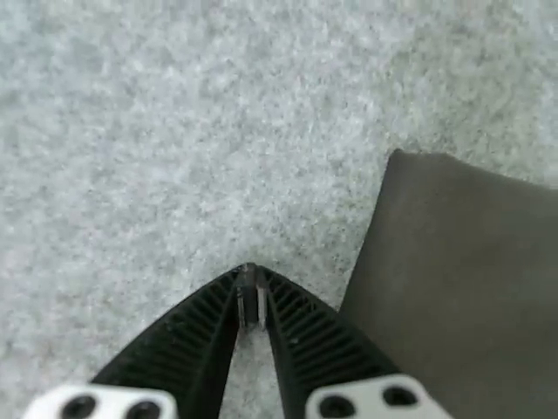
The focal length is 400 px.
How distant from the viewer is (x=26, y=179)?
0.362 ft

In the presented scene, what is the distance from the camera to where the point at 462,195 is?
0.112 m

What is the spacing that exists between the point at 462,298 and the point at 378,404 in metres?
0.060

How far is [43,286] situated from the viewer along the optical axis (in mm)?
113

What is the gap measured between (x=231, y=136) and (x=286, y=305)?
50 mm

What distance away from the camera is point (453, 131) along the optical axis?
122 mm

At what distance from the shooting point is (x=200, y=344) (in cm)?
9.2

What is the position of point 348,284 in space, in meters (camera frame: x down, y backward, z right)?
(0.024, -0.120, 0.024)

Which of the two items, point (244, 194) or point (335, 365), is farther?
point (244, 194)

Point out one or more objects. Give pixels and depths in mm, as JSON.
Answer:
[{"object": "dark shirt", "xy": [462, 289], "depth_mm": 118}]

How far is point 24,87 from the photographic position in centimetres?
10.8

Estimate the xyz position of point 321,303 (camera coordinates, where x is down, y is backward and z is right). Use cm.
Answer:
(2.6, -10.5, 1.4)

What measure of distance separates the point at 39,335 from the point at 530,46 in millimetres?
170

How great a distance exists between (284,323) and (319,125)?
5.7 centimetres

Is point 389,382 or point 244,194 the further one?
point 244,194

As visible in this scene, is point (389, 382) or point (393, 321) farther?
point (393, 321)

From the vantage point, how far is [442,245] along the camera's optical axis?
0.377ft

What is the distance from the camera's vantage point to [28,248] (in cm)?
11.2
